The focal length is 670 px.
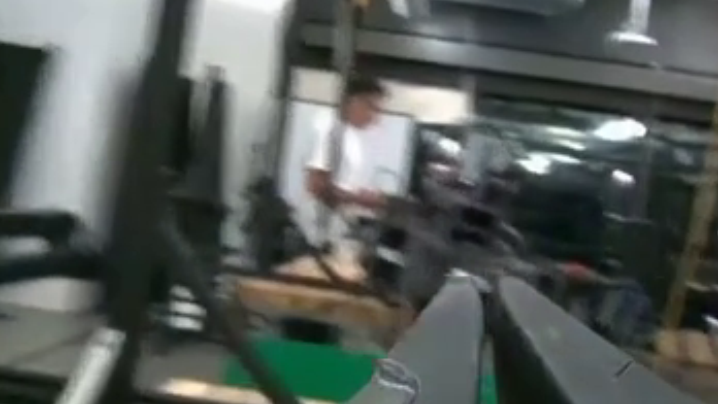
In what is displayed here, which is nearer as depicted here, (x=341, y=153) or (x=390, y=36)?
(x=341, y=153)

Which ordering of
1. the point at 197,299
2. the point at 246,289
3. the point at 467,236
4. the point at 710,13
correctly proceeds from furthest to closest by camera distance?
the point at 710,13, the point at 246,289, the point at 197,299, the point at 467,236

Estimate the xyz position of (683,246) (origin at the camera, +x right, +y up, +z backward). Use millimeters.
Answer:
(2260, -309, -4445)

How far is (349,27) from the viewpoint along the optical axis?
4.046 meters

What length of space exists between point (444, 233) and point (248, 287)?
4.343 ft

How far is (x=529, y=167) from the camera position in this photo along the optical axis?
4.606 meters

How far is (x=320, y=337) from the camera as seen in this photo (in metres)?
1.896

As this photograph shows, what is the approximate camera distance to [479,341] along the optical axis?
0.081 m

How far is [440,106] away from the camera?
4.695m

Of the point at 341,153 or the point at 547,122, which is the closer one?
the point at 341,153

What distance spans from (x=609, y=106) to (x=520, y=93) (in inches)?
24.76

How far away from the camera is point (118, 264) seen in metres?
0.807

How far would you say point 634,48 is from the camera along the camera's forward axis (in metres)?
4.479

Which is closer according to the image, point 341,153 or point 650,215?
point 341,153

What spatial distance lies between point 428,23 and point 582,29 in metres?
1.086

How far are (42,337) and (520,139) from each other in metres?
3.323

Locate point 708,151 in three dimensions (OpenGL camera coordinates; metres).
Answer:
(2.435, 0.352, -4.424)

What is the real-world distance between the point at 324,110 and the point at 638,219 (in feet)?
8.231

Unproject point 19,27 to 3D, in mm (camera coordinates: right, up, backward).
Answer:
(-2236, 1159, -4696)

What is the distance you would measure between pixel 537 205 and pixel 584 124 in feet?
2.155

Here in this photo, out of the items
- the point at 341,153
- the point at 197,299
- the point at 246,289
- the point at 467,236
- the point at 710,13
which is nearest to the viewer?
the point at 467,236

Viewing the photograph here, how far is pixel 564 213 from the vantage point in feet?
14.978

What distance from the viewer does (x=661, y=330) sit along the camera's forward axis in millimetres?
4492
